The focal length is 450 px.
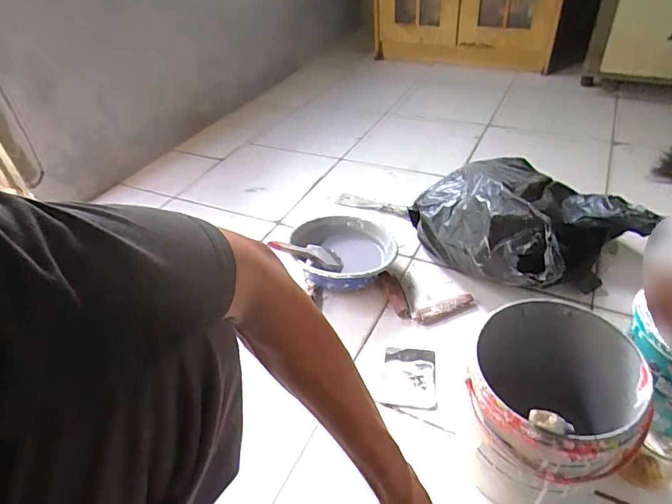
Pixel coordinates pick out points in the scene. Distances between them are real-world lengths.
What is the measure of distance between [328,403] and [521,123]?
3.955 ft

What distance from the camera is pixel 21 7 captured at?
84.0cm

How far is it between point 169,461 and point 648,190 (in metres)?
1.121

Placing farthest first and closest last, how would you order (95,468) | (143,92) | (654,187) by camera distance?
1. (143,92)
2. (654,187)
3. (95,468)

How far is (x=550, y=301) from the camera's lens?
0.543 metres

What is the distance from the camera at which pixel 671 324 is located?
549 millimetres

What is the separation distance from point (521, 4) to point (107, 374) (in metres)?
1.622

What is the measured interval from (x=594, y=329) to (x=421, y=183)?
2.183 ft

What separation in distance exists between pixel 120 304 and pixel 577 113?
143.3 centimetres

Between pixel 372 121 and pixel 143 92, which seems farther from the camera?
pixel 372 121

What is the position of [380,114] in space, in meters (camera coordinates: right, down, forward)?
(0.139, -0.429, 1.402)

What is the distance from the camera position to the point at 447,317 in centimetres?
75.7

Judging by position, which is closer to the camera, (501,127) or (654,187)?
(654,187)

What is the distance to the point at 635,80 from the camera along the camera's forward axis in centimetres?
131.1

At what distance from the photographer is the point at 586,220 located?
2.572 feet

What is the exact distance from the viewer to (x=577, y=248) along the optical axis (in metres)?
0.773

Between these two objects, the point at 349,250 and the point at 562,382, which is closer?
the point at 562,382

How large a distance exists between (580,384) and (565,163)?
3.059 ft

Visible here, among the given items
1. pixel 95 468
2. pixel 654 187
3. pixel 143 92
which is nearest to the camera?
pixel 95 468

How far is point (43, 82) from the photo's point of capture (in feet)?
3.157

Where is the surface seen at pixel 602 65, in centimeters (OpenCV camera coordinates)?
(76.0, -53.3, 128.7)

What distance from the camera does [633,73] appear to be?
128.9cm

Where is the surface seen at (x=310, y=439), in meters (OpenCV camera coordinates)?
(-0.035, 0.258, 0.618)
